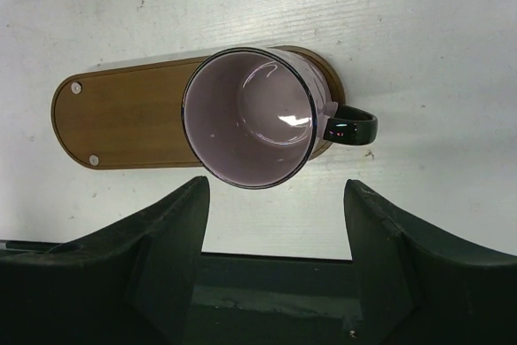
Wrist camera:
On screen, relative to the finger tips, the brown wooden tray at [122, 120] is higher.
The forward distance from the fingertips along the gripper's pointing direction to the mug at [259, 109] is 13.1 centimetres.
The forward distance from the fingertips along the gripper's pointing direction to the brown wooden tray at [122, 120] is 15.6 centimetres.
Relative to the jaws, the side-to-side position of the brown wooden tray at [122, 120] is 15.4 centimetres left.
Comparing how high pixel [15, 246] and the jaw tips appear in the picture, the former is lower.
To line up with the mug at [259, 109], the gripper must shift left.
